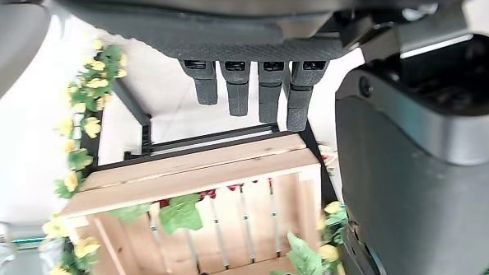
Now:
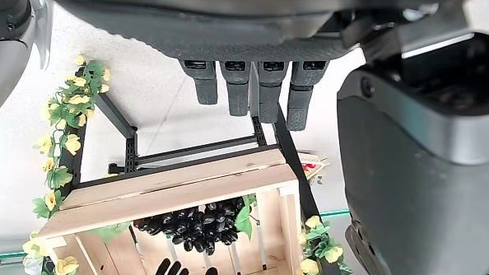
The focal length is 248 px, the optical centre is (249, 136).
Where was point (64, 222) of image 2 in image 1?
[86, 202]
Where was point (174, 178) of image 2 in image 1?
[192, 161]
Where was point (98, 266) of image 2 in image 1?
[116, 248]
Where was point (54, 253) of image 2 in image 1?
[76, 232]
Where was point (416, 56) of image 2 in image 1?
on the gripper
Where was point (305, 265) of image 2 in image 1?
[322, 251]
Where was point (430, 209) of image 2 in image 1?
on the gripper
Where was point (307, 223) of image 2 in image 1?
[326, 209]
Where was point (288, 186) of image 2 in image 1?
[308, 170]
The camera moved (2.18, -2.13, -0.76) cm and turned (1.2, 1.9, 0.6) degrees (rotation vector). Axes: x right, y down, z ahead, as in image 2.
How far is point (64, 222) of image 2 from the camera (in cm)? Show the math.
Match in image 1: (86, 202)
Lens distortion: small
Corrected for the turn = (86, 202) rotated by (-1.2, -1.9, -0.6) degrees = (74, 211)
Shift in y = 211 − 222 = -11 px
Pixels from centre = 211 − 136 = 75 px
Depth = (focal length × move down − pixels from centre × move ahead) / shift = (248 × (-2.13) − 75 × (-0.76)) / (-11) = (-528.24 − (-57)) / (-11) = -471.24 / (-11) = 42.8 cm
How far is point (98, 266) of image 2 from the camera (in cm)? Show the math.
Match in image 1: (116, 248)
Lens distortion: small
Corrected for the turn = (116, 248) rotated by (-1.2, -1.9, -0.6) degrees = (105, 258)
Shift in y = 258 − 266 = -8 px, too small to triangulate
Depth by eye ≈ 52.4 cm
